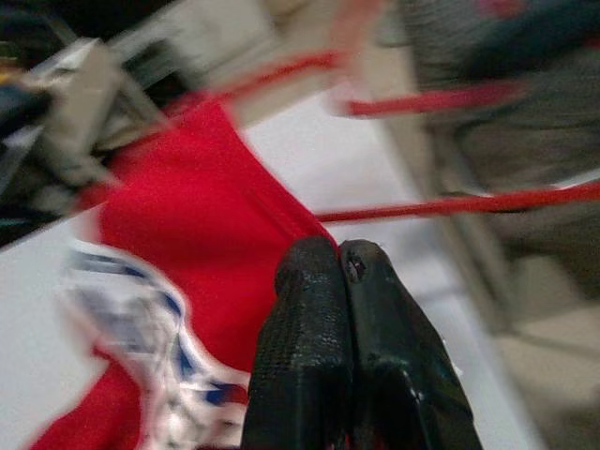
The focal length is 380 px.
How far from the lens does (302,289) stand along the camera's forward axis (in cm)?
6.9

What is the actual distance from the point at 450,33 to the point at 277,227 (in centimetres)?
49.0

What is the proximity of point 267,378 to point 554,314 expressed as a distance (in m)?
1.010

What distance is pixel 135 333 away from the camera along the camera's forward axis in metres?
0.187

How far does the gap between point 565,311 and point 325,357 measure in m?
1.014

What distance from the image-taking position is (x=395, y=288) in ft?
0.230

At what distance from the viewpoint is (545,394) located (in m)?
0.811

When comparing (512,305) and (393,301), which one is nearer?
(393,301)

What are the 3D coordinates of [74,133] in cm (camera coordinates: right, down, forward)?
(-60.8, -25.1, 101.4)

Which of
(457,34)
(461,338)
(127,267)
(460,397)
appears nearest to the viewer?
(460,397)

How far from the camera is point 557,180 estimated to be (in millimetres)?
605

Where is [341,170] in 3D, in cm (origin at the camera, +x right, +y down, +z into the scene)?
(3.9, -5.5, 37.2)

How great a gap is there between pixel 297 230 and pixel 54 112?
1086 mm

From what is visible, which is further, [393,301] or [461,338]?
[461,338]

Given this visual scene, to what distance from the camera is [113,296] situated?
0.612 feet

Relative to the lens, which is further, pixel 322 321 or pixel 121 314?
pixel 121 314

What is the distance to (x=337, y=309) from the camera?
6.5 cm

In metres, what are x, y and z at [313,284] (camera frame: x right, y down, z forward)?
(0.002, 0.011, 0.070)

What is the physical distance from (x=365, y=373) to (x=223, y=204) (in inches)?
2.88

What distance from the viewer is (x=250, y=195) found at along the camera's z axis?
111 millimetres

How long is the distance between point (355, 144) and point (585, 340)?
0.789 metres

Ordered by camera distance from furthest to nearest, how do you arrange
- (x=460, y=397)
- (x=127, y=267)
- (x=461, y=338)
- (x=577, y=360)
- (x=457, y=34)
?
(x=577, y=360) > (x=457, y=34) > (x=461, y=338) > (x=127, y=267) > (x=460, y=397)

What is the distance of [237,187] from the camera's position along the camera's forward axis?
113mm
